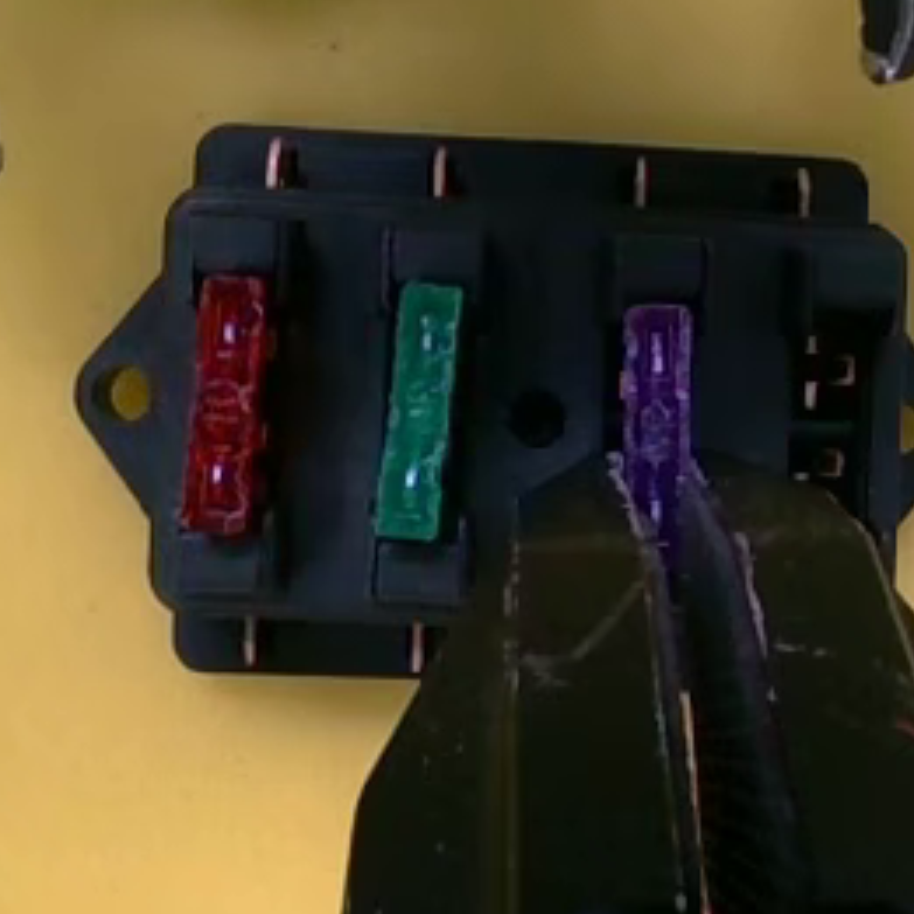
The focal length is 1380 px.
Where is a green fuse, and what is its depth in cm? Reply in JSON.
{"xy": [418, 418], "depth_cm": 11.8}
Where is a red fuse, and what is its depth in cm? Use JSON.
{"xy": [225, 446], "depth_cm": 11.9}
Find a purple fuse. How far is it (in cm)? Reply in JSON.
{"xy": [660, 330], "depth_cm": 11.6}
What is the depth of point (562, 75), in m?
0.141
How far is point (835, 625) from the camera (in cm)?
7.2
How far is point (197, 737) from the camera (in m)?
0.137
